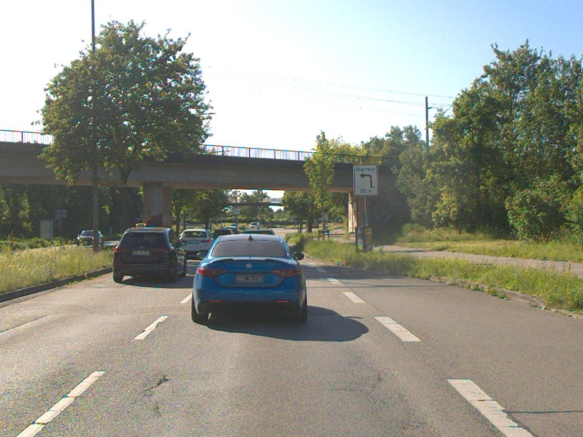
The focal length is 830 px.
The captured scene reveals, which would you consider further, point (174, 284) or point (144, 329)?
point (174, 284)

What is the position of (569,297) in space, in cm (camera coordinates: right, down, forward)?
(538, 146, 1602)

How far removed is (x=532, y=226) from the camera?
3485 cm

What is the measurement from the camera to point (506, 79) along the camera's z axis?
64218 millimetres

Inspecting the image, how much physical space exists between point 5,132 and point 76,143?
1232 centimetres

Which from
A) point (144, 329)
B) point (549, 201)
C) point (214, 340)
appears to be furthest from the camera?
point (549, 201)

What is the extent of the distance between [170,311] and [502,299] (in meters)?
7.30

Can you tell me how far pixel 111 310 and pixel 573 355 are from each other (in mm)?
9053

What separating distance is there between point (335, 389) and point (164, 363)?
2.31 m

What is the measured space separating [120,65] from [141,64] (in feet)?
6.59

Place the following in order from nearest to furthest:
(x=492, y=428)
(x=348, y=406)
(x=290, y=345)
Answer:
(x=492, y=428), (x=348, y=406), (x=290, y=345)

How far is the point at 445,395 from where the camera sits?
7818mm

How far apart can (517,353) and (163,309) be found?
25.9 feet

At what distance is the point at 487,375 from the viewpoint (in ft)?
29.1

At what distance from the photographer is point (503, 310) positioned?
1578cm

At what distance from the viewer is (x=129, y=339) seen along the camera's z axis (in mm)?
11455

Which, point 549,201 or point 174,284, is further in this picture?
point 549,201

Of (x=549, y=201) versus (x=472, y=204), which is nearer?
(x=549, y=201)

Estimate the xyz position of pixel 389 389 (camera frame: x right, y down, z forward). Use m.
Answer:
(0.97, 1.62, 8.18)

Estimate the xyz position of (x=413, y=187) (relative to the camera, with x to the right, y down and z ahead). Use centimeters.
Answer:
(935, -221, 6322)

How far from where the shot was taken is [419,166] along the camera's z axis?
65.7m

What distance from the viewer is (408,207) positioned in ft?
216

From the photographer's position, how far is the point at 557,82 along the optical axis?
5986cm
